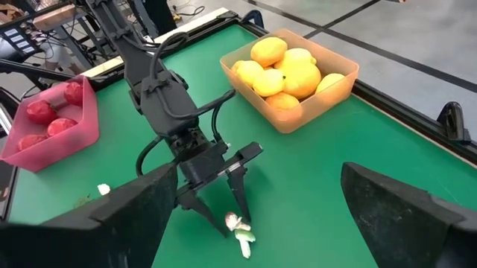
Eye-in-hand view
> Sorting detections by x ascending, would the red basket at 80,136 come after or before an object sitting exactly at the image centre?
before
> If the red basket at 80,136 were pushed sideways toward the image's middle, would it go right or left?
right
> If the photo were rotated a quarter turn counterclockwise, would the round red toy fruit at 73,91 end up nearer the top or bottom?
bottom
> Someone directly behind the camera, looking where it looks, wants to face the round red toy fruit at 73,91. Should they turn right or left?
left
